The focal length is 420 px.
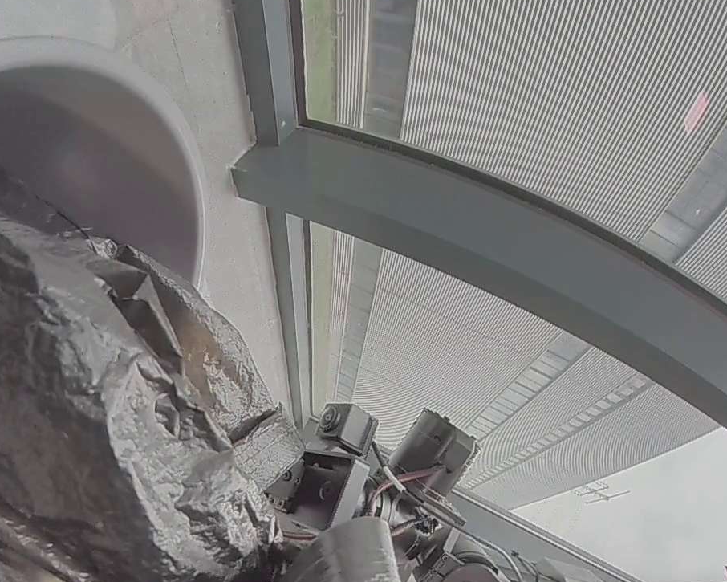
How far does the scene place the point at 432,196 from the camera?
0.63 m

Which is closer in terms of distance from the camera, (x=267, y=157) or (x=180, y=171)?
(x=180, y=171)

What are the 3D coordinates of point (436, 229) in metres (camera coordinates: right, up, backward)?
(0.101, 0.086, -0.597)

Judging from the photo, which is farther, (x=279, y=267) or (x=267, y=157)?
(x=279, y=267)

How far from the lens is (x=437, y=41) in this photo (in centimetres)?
54.9

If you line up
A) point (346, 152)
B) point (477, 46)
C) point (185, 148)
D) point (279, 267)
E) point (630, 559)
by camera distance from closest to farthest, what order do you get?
1. point (185, 148)
2. point (477, 46)
3. point (346, 152)
4. point (279, 267)
5. point (630, 559)

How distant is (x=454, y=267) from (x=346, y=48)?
35.3 centimetres

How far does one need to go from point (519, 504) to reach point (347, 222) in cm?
153.6

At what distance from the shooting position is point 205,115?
53.6cm

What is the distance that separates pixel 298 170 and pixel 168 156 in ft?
1.47

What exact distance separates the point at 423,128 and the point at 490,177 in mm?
125

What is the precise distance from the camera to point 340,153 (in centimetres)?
66.8

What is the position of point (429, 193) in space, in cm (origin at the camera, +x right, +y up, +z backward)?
(9.9, 14.4, -63.6)

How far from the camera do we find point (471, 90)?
1.916 ft

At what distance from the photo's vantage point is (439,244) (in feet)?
1.96

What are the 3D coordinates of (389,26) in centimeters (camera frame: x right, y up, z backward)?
(4.9, 36.5, -55.4)

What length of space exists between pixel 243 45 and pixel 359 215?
0.29m

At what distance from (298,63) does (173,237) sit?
0.49 m

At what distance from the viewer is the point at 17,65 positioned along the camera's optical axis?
0.329 ft

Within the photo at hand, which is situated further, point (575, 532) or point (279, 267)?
point (575, 532)

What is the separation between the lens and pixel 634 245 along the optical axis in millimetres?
629

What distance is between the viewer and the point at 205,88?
0.51 meters

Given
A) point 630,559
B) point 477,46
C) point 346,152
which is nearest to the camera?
point 477,46
